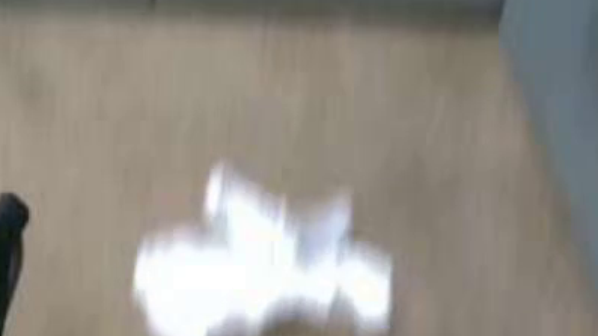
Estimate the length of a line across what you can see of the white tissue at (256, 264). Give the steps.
True size ≈ 17.9 cm
Edge pixels: (137, 302), (347, 236)
Size in the image = √((347 - 137)² + (302 - 236)²) = 220 px
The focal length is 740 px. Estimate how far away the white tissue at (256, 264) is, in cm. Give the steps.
Distance = focal length × true size / size in the image = 740 × 17.9 / 220 = 60.2 cm
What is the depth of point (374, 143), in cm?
71.7
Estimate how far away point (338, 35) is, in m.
0.837
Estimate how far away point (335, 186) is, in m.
0.674
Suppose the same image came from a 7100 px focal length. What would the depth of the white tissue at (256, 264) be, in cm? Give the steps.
Distance = focal length × true size / size in the image = 7100 × 17.9 / 220 = 577.7 cm
